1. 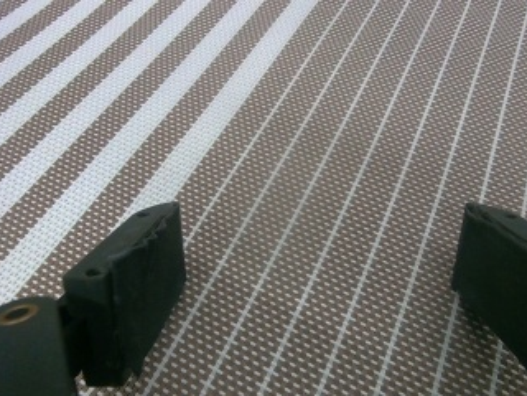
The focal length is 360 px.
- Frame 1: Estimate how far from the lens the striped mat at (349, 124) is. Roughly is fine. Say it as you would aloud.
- thirteen centimetres
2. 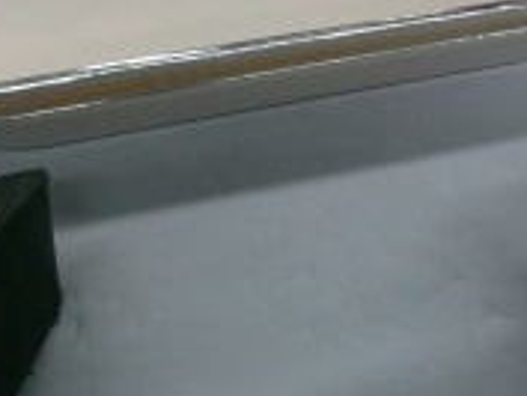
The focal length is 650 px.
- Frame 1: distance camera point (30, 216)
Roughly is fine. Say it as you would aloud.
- twelve centimetres
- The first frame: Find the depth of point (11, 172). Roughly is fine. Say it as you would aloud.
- thirteen centimetres
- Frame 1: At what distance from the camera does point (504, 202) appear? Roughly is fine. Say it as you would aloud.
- eleven centimetres
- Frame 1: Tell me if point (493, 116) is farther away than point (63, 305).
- yep
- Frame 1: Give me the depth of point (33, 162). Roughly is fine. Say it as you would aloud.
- thirteen centimetres
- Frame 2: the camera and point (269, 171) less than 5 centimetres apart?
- nope
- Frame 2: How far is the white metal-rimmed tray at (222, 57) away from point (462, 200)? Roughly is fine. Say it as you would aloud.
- five centimetres
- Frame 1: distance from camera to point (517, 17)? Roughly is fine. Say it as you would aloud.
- sixteen centimetres
